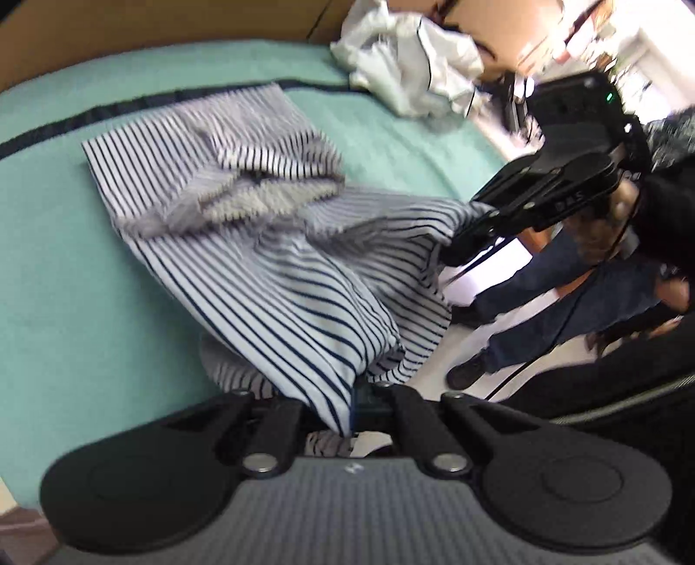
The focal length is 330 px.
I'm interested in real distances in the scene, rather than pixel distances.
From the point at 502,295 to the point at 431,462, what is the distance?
128.7 cm

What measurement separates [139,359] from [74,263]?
108 millimetres

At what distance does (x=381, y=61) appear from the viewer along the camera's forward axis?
502 millimetres

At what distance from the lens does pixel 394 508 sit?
0.166 feet

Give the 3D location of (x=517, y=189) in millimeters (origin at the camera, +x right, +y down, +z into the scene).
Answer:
(117, -75, 209)

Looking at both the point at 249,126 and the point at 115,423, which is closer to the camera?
the point at 115,423

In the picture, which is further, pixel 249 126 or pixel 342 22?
pixel 342 22

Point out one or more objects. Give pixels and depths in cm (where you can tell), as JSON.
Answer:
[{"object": "pale tiled floor", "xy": [461, 344], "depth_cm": 141.1}, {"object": "teal bed cover", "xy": [65, 270]}]

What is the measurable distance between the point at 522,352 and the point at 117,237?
127.3 cm

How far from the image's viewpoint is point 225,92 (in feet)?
1.195

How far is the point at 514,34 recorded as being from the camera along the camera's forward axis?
0.797 m

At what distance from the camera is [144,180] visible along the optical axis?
24.5 centimetres

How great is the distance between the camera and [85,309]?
200 millimetres

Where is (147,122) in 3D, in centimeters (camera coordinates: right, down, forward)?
(-21.9, -17.8, 25.7)

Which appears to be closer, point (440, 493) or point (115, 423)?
point (440, 493)

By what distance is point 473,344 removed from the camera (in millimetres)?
1443

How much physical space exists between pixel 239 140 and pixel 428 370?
116.1cm

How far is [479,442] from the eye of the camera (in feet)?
0.221
